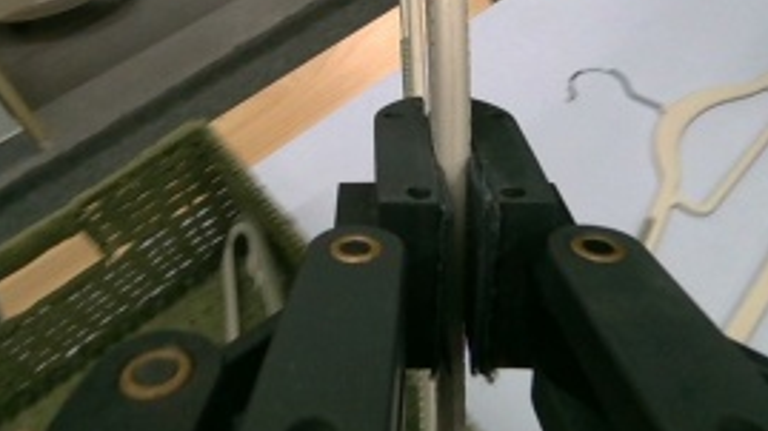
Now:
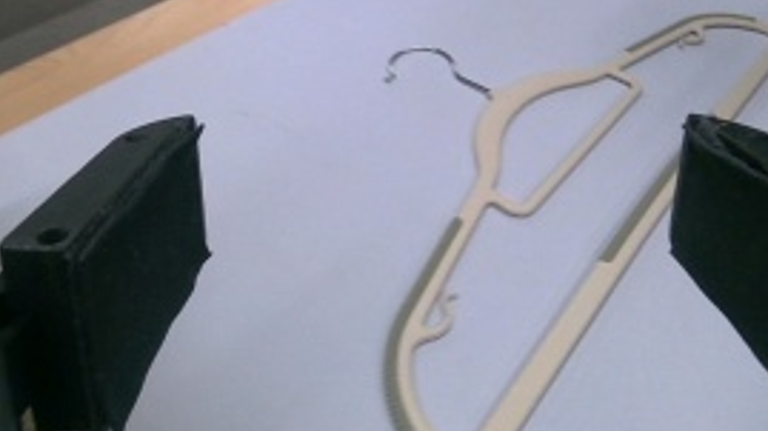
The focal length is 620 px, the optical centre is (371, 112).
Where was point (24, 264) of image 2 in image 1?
on the gripper
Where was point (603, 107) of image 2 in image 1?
[766, 117]
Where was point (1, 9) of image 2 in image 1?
[152, 15]
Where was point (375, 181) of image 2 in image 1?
[575, 187]
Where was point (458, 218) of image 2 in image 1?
[650, 217]
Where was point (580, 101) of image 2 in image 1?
[744, 113]
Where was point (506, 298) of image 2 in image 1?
[698, 281]
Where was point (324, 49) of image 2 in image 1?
[510, 73]
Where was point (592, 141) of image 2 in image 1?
[758, 149]
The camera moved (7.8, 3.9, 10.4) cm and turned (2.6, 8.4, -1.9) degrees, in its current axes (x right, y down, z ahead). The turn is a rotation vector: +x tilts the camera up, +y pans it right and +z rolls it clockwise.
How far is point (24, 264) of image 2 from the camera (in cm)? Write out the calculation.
In image 1: it moves with the camera, so can't triangulate
Estimated depth ≈ 6.4 cm
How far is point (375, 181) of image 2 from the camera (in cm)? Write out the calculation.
In image 1: (575, 187)
Lens distortion: small
With the camera's turn undone = (575, 187) rotated by (-2.6, -8.4, 1.9) degrees = (476, 218)
Disparity in x = 476 − 375 = 101 px
Pixels from centre = 476 − 371 = 105 px
Depth = (focal length × move right − pixels from centre × move ahead) / disparity = (620 × 7.8 − 105 × 10.4) / 101 = (4836 − 1092) / 101 = 3744 / 101 = 37.1 cm
